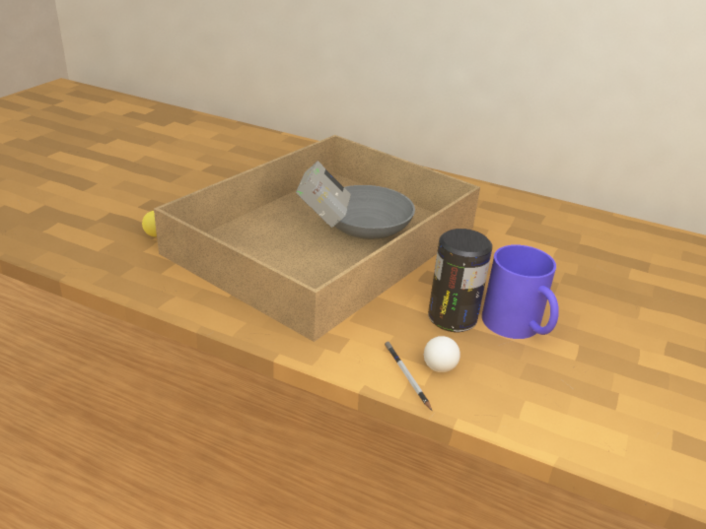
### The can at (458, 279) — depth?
0.815 m

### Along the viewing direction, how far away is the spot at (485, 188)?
1.233 m

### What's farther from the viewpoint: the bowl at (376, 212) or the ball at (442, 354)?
The bowl

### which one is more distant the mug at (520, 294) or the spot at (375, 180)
The spot at (375, 180)

